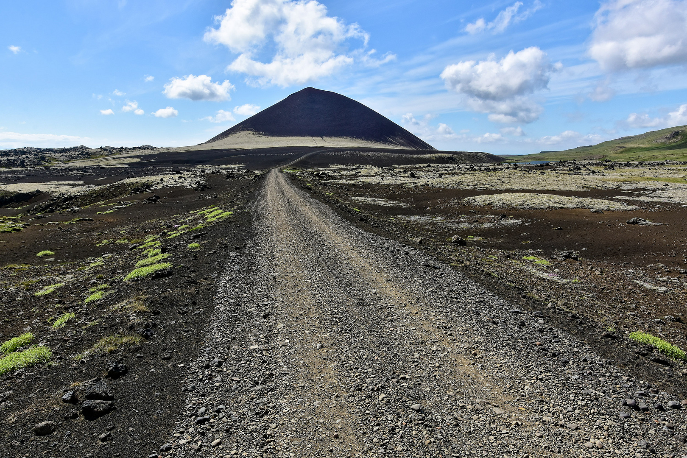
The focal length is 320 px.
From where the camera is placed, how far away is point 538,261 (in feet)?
74.8

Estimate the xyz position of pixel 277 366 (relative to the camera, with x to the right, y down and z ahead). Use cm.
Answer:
(-207, 432, 1023)

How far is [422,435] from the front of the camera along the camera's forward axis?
769cm

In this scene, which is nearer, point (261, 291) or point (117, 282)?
point (261, 291)

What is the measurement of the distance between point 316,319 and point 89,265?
2269 cm

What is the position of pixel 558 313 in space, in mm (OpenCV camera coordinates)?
(8912, 3486, 13445)

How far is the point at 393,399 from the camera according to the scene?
28.7 ft

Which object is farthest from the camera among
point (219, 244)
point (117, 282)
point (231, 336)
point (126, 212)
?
point (126, 212)

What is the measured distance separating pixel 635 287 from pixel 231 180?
73.8 meters

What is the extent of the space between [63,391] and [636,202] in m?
55.5

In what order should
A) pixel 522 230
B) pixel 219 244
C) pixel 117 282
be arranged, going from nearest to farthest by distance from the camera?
pixel 117 282
pixel 219 244
pixel 522 230

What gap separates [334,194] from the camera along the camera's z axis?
183 ft

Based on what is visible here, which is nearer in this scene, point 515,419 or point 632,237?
point 515,419

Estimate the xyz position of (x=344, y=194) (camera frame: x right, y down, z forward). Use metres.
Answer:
(0.26, -5.95, 56.62)

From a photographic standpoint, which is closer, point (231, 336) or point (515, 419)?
point (515, 419)

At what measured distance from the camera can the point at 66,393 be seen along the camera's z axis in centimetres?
931

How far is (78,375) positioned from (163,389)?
3.47m

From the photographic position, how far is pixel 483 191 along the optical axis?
54562 millimetres

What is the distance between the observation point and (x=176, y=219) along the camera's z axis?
40000mm

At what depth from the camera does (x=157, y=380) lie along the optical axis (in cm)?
980

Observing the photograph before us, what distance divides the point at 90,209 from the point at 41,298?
42722mm

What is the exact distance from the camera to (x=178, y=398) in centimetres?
901

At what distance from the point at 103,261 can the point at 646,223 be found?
153 ft
